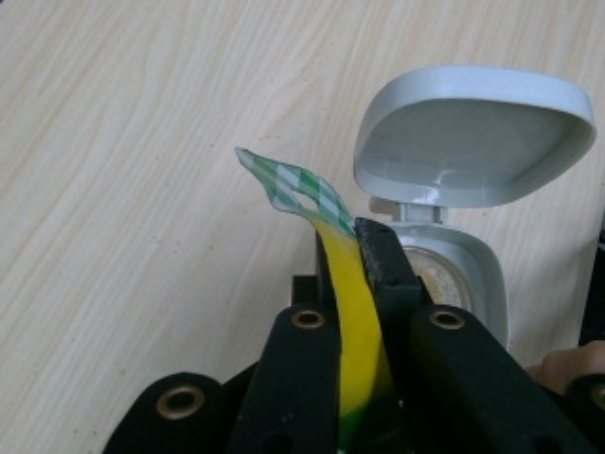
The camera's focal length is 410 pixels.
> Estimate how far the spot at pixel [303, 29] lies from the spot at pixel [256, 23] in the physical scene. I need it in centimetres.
4 cm.
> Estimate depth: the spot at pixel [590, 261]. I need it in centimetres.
29 cm.
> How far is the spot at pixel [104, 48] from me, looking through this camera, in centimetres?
32 cm.
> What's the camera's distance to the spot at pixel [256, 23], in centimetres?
33 cm.
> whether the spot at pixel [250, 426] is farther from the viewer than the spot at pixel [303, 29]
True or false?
False.
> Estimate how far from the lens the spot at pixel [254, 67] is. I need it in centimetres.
32 cm.
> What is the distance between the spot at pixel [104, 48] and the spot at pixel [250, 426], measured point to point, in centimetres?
35 cm.
